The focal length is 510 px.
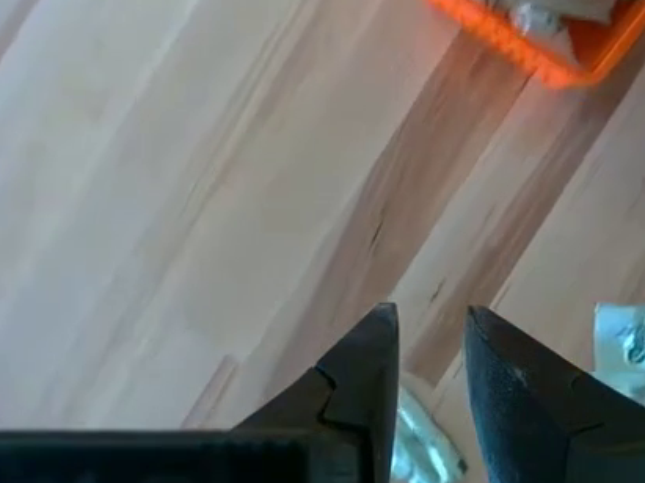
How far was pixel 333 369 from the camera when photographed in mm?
76

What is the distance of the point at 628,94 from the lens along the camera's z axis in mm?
233

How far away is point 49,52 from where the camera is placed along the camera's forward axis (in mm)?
318

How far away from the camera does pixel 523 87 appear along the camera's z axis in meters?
0.246

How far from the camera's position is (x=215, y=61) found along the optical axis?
29.1 centimetres

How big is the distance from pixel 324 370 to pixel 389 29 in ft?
0.768

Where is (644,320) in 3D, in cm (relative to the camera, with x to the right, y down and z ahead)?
(15.2, 3.8, 22.2)

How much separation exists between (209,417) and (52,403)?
0.305 feet

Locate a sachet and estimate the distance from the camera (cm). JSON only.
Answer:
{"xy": [426, 447], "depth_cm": 24.5}

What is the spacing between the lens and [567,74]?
188 mm

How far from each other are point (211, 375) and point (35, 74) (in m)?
0.204

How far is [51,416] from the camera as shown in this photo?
30.2cm

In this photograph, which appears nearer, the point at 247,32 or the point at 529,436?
the point at 529,436

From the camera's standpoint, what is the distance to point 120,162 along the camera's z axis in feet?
0.990

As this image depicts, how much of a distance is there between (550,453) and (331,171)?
0.718 ft

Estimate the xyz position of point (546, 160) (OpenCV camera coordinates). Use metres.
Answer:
(0.112, -0.040, 0.241)

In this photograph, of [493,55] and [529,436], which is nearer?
[529,436]

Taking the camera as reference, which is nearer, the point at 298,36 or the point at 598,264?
the point at 598,264
